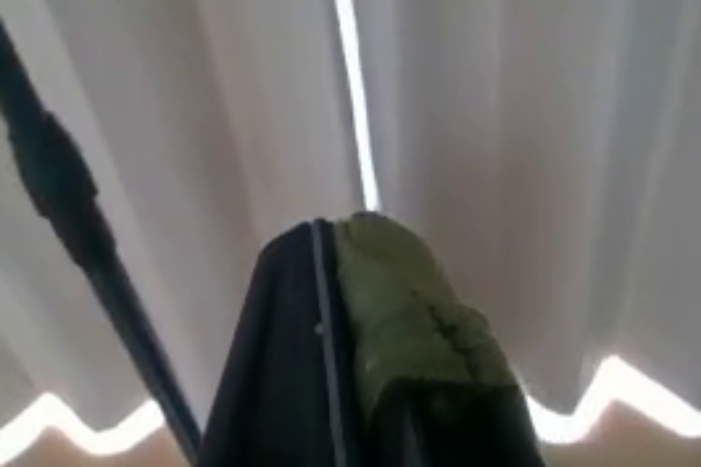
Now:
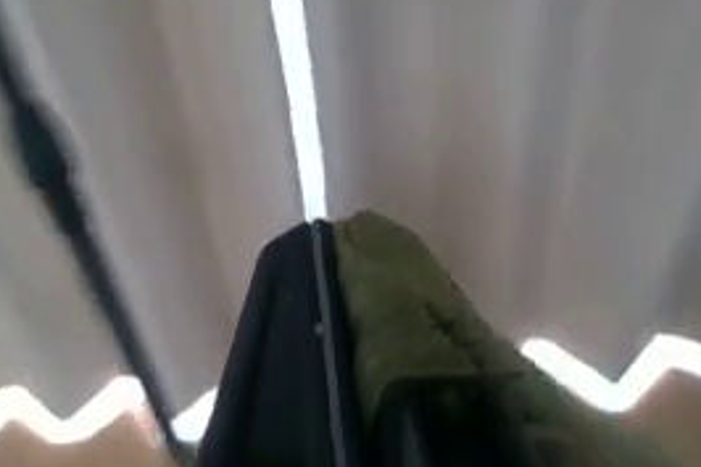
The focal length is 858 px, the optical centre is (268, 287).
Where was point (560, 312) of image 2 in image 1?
[640, 328]
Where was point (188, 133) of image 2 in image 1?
[231, 139]
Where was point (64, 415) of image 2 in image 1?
[102, 426]
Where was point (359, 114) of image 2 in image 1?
[421, 118]
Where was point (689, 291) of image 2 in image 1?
out of view
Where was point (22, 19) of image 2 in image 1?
[48, 17]
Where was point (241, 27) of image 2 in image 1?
[289, 23]
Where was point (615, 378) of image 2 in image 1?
out of view
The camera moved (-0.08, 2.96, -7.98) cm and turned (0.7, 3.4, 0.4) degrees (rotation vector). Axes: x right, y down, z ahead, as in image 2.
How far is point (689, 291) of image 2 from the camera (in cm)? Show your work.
Match in image 1: out of view, so can't triangulate
Depth ≈ 113.8 cm
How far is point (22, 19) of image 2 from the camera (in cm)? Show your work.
Match in image 1: (48, 17)
Lens distortion: small
Corrected for the turn = (48, 17) rotated by (-0.7, -3.4, -0.4) degrees = (-8, 26)
Disparity in x = -8 - 22 = -30 px
Pixels from centre = -8 - 268 = -276 px
Depth = (focal length · move right - pixels from centre · move ahead) / disparity = (858 · (-0.08) - (-276) · (-7.98)) / (-30) = (-68.64 - 2202.48) / (-30) = -2271.12 / (-30) = 75.7 cm
